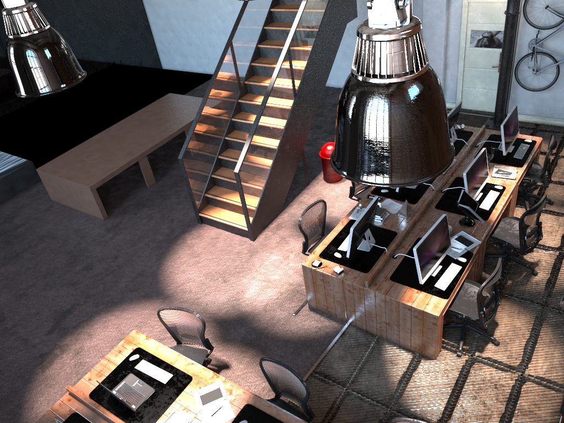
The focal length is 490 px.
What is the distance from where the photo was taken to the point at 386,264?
5788 mm

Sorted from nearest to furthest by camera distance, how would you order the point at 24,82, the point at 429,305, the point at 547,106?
1. the point at 24,82
2. the point at 429,305
3. the point at 547,106

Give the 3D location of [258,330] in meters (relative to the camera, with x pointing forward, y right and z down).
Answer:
(6.22, -0.31, 1.51)

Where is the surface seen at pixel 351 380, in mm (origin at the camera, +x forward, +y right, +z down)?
(5450, 771, 1890)

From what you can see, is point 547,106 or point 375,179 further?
point 547,106

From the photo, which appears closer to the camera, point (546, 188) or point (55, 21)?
point (546, 188)

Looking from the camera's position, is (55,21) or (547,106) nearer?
(547,106)

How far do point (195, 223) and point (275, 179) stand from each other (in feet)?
5.29

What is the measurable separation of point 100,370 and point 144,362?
481 mm

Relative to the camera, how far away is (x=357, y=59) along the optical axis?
1.57 meters

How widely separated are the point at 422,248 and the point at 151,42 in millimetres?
12472

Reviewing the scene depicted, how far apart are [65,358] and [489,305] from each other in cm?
522

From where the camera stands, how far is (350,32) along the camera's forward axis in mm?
11155

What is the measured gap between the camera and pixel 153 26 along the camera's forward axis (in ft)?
48.1

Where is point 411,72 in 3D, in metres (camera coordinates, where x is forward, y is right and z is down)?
(1.53, 0.40, -0.43)

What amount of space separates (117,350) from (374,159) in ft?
15.0

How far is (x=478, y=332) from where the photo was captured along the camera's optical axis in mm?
5607

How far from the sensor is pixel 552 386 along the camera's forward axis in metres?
5.05

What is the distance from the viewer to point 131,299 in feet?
23.0

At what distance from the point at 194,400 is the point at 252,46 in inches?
234

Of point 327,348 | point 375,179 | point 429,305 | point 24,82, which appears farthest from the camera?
point 327,348

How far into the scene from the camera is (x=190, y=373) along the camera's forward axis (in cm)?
493

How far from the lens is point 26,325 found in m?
6.91
